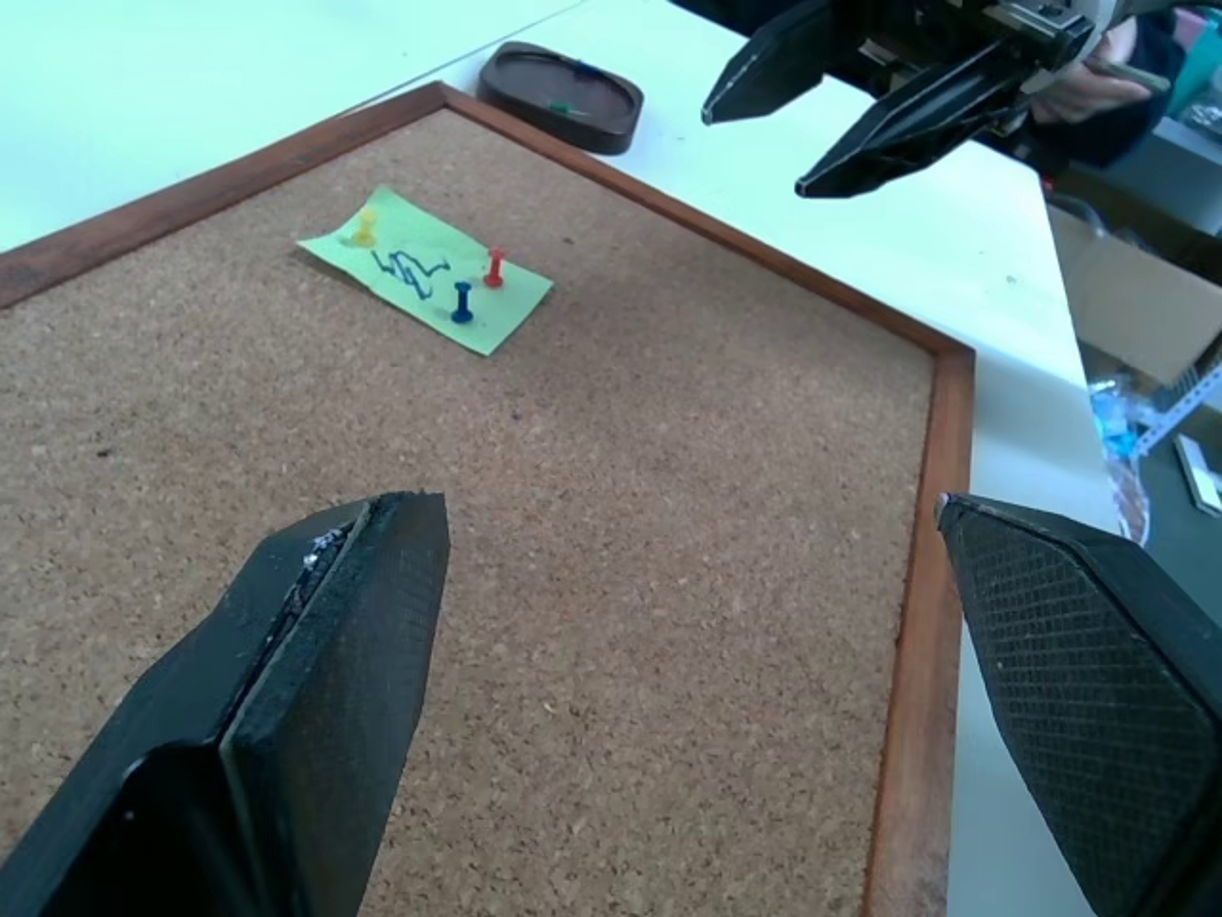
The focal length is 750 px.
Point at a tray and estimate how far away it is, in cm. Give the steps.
Location: (558, 94)
Edges: (483, 66), (636, 127)
Apparent size = sqrt((636 - 483)**2 + (127 - 66)**2) = 165 px
Real size ~ 8.7 cm
Depth = focal length * real size / apparent size = 750 * 8.7 / 165 = 39.5 cm
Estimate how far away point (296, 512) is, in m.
0.19
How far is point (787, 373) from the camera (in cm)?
29.3
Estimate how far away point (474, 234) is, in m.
0.30
